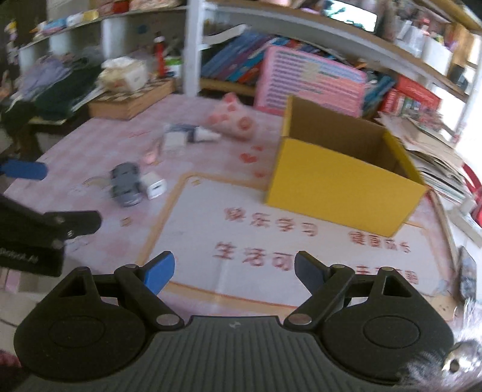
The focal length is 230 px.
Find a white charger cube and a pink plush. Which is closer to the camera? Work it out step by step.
White charger cube: pixel (154, 187), depth ≈ 31.4 cm
Pink plush: pixel (232, 120), depth ≈ 44.0 cm
Compare the depths: 31.4 < 44.0
Closer to the camera: white charger cube
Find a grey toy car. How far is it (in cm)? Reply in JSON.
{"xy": [126, 184], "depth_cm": 28.4}
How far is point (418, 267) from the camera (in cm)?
28.0
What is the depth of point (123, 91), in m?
0.53
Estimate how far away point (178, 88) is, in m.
0.70
